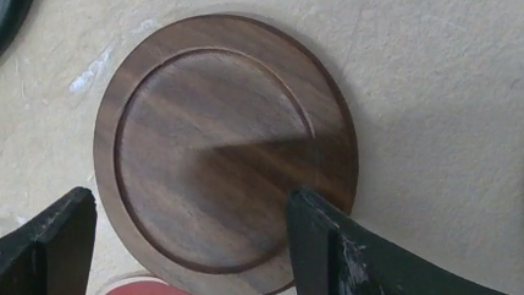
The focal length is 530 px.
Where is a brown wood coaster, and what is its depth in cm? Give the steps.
Position in the image: (224, 130)
Edge pixels: (137, 259), (306, 49)
Apparent span = √((306 - 137)² + (259 - 49)²) = 270 px
Real span ≈ 8.8 cm
Distance = focal length · real span / apparent span = 530 · 8.8 / 270 = 17.3 cm
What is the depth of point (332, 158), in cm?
14.9
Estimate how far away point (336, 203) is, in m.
0.15
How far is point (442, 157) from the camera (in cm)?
14.0
